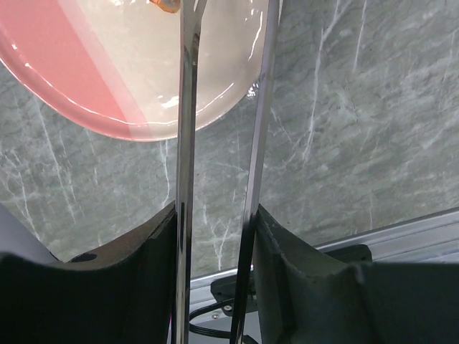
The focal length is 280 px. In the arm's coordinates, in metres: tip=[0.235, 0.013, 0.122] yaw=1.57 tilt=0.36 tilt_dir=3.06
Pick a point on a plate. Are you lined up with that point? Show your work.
Plate: pixel (101, 59)
Spot straight below the gripper: (219, 129)
Gap right in the image ≈ -0.088 m
Gap up in the image ≈ 0.060 m
Image right, in the arm's axes = (cos(yaw), sin(yaw)) = (cos(1.57), sin(1.57)) = (0.001, 1.000)
Image up, in the arm's axes = (-sin(yaw), cos(yaw)) = (-1.000, 0.001)
Move = gap right · image right + gap up · image up = -0.088 · (0.001, 1.000) + 0.060 · (-1.000, 0.001) = (-0.060, -0.088) m
New position = tip + move = (0.235, 0.013) + (-0.060, -0.088) = (0.175, -0.075) m
Length of the move = √((-0.060)² + (-0.088)²) = 0.107 m
Lined up (within 0.02 m)? 0.107 ≥ 0.02, so no
